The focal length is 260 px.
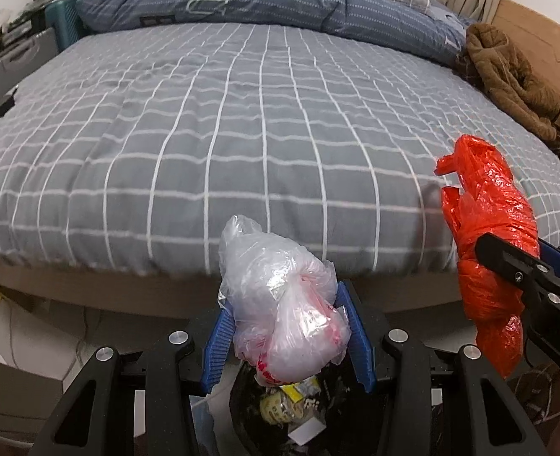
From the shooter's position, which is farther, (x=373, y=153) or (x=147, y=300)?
(x=147, y=300)

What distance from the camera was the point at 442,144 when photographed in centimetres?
29.1

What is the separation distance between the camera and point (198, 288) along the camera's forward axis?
10.89 inches

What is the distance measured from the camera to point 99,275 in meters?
0.25

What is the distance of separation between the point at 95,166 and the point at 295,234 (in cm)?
20.1

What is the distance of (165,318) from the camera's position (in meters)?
0.61

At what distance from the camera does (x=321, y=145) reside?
0.784ft

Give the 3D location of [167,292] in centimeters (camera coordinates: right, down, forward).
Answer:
(-13.8, 7.7, 28.6)

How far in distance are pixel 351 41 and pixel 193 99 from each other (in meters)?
0.73

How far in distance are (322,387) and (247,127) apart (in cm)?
52.3

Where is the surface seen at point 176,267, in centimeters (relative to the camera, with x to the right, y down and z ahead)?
(-8.6, 3.3, 20.0)

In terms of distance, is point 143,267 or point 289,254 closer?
point 289,254

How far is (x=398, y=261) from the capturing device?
0.22 meters

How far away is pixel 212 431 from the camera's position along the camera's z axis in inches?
17.45

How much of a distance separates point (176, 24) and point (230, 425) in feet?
4.09

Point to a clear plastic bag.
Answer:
(283,309)

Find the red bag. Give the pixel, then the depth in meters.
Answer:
(486, 200), 0.130 meters

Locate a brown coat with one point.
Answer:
(511,77)

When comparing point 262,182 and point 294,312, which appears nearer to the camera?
point 294,312

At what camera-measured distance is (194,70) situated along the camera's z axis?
0.34 meters

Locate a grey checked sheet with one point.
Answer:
[247,128]

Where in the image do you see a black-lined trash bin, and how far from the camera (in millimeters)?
(310, 443), 388 millimeters
